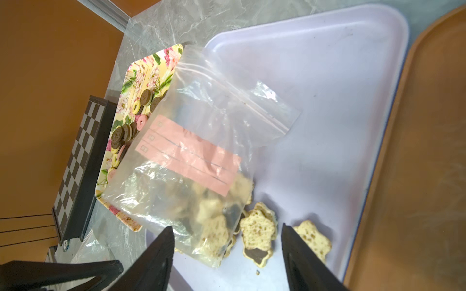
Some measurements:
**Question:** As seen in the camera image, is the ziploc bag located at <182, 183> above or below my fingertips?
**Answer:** The ziploc bag located at <182, 183> appears above the fingertips in the camera image.

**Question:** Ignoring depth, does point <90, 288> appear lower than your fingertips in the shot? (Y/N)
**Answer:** Y.

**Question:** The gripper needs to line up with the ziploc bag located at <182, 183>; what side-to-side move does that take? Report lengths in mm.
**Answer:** Should be 40 mm to the left.

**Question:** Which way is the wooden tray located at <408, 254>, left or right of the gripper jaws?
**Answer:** Going by the photo, right.

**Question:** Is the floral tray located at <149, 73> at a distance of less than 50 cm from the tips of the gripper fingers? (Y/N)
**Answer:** Y

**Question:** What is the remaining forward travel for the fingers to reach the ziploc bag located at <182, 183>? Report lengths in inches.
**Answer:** Around 1.9 in to go.

